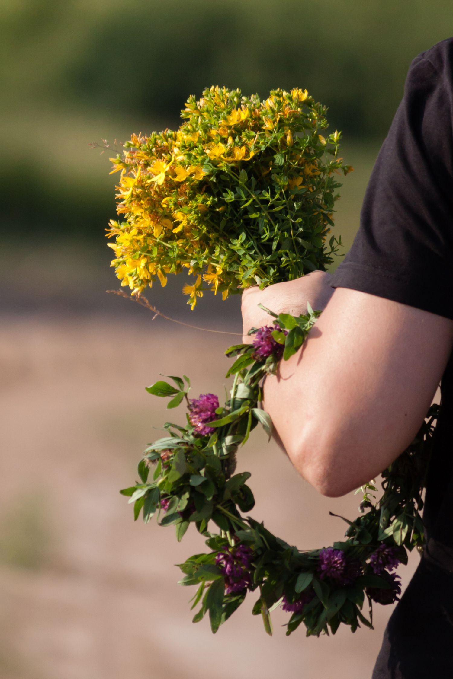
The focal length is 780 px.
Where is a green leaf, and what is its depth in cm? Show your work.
Position in the image: (215, 603)
Opposite edges: (213, 633), (219, 578)
Span in pixels = √((219 - 213)² + (633 - 578)²) = 55 px
Physical span ≈ 3.4 cm
Distance from the camera = focal length · physical span / span in pixels = 780 · 3.4 / 55 = 48.2 cm
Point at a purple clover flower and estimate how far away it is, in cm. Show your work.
Position in the image: (236, 568)
Opposite edges: (235, 546), (236, 591)
Span in pixels = √((236 - 235)² + (591 - 546)²) = 45 px
Physical span ≈ 2.8 cm
Distance from the camera = focal length · physical span / span in pixels = 780 · 2.8 / 45 = 48.5 cm
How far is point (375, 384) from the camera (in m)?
0.395
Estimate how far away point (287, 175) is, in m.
0.572
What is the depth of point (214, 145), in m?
0.547
